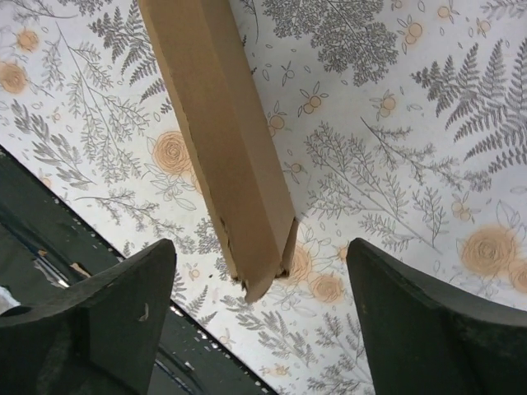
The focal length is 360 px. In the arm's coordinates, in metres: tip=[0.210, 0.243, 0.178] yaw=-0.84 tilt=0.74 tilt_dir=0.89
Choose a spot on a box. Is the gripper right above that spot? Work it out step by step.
Box: at (190, 25)
Spot straight below the gripper: (281, 212)
Offset right in the picture ≈ -0.041 m
Offset up in the picture ≈ 0.103 m
Picture right, in the arm's axes = (cos(yaw), sin(yaw)) = (cos(-0.84), sin(-0.84)) = (0.667, -0.745)
Picture up, in the arm's axes = (-sin(yaw), cos(yaw)) = (0.745, 0.667)
Move = offset right × picture right + offset up × picture up = -0.041 × (0.667, -0.745) + 0.103 × (0.745, 0.667) = (0.049, 0.099) m
Target = tip + move = (0.210, 0.243) + (0.049, 0.099) = (0.259, 0.342) m
Length of the move = √(0.049² + 0.099²) = 0.110 m
Lined up (within 0.02 m)? 0.110 ≥ 0.02, so no
